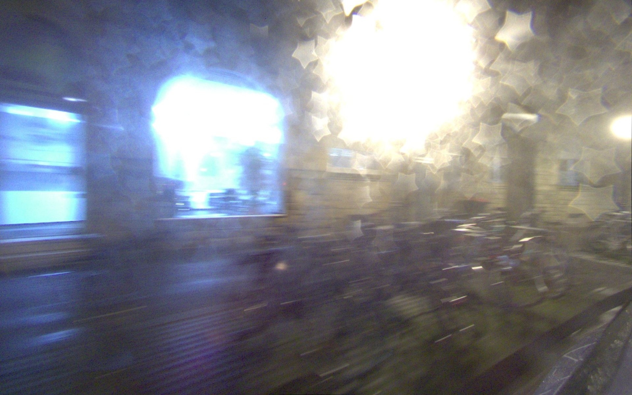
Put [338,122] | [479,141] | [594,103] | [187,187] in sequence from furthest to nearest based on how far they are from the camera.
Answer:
[594,103]
[479,141]
[338,122]
[187,187]

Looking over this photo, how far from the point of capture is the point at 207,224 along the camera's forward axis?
22.0ft

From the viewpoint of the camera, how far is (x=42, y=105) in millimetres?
5204

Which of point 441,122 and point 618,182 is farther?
point 618,182

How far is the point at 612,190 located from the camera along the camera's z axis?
528 inches

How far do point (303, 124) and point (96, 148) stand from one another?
174 inches

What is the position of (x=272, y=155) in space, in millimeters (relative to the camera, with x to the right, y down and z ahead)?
(-934, -859, 7725)

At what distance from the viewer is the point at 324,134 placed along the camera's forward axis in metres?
8.51

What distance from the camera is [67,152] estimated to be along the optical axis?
547 centimetres

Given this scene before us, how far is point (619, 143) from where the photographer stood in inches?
534

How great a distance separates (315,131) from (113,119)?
445cm

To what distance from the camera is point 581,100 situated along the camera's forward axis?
512 inches

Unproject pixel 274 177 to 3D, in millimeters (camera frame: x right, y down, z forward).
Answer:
(-895, -357, 7742)

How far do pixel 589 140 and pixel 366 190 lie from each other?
10.9 meters

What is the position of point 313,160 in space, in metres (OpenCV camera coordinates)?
(0.04, -0.81, 8.34)

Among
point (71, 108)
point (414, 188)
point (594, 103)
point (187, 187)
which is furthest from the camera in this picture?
point (594, 103)

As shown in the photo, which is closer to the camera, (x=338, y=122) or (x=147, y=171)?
(x=147, y=171)

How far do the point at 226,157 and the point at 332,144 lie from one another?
3.05 metres

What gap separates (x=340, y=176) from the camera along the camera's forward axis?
8.65 meters

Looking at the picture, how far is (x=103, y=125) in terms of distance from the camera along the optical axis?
561 centimetres

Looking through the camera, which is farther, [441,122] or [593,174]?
[593,174]

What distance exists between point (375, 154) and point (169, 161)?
5.63m

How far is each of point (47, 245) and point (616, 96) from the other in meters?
19.1
